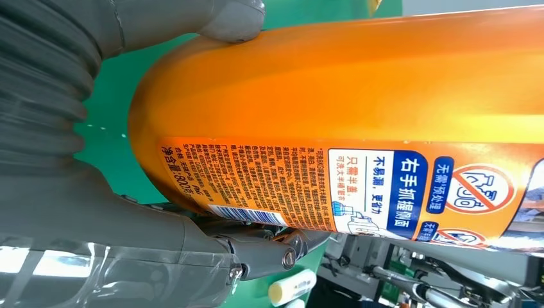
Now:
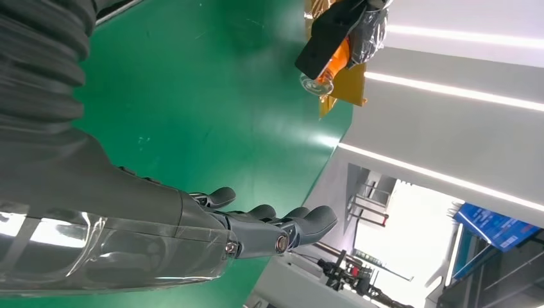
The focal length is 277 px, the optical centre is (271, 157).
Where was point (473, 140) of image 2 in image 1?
out of view
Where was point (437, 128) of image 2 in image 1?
out of view
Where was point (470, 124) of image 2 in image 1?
out of view
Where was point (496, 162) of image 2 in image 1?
out of view
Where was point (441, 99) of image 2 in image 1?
out of view
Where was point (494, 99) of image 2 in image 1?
out of view
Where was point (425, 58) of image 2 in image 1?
out of view
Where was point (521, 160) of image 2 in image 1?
out of view
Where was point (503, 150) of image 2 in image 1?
out of view
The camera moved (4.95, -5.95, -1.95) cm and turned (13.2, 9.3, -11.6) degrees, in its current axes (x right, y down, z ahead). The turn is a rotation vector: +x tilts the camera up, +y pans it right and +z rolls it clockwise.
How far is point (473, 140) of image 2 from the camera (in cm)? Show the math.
Match in image 1: out of view, so can't triangulate
Depth ≈ 118.0 cm
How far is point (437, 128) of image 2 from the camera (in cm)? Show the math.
Match in image 1: out of view, so can't triangulate
Depth ≈ 122.3 cm
